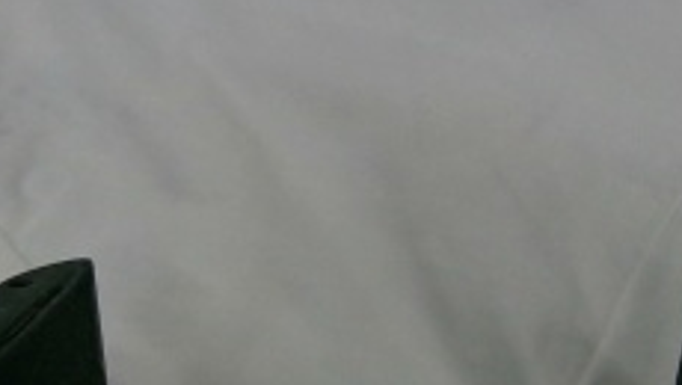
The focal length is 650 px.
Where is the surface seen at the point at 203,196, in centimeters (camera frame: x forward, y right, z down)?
(14.1, -3.0, 0.1)

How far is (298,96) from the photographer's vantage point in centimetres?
15.7

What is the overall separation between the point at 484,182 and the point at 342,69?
0.05 meters

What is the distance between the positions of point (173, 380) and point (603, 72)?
0.406 feet

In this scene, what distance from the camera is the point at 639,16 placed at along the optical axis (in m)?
0.17

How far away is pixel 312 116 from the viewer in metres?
0.15

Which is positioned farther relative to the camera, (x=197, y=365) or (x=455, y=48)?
(x=455, y=48)

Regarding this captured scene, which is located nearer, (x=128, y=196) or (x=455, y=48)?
(x=128, y=196)

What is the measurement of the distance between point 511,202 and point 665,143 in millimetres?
41

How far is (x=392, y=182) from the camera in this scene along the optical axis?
14.3 centimetres

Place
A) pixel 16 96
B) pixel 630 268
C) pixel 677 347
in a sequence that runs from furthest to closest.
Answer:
pixel 16 96 → pixel 630 268 → pixel 677 347

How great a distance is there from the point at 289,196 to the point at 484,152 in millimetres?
46

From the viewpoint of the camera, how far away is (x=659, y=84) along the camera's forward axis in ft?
0.53

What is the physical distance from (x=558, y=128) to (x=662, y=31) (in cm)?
4.5

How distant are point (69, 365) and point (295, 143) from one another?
3.18 inches

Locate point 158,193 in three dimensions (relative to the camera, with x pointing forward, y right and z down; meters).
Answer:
(0.141, -0.040, 0.000)

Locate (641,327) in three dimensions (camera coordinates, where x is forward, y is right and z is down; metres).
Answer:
(0.119, 0.056, 0.025)

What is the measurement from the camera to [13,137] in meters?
0.15

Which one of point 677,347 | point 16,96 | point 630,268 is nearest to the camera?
point 677,347

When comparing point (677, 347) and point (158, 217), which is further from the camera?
point (158, 217)

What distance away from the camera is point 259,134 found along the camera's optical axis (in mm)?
150

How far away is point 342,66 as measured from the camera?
16.2cm

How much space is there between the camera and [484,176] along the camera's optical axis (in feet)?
0.47
